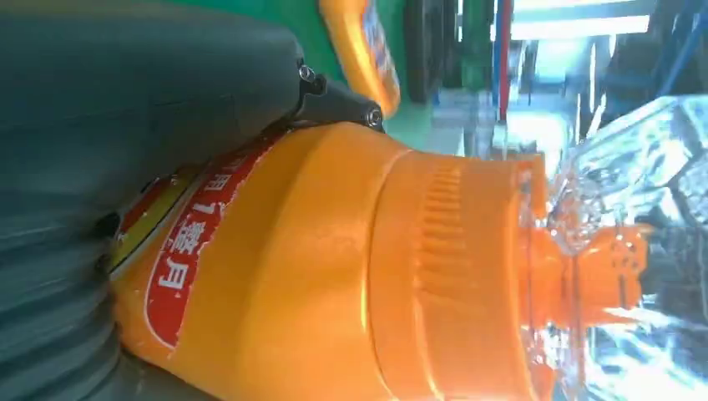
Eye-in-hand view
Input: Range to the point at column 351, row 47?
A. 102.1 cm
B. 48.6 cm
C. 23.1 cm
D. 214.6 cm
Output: B
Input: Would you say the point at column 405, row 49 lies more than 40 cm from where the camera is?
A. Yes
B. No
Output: A
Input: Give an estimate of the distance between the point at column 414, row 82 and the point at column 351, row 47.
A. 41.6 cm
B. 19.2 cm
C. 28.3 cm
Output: A
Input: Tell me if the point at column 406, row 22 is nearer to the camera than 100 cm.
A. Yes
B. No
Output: A
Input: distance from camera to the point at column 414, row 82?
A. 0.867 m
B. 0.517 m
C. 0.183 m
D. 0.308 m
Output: A
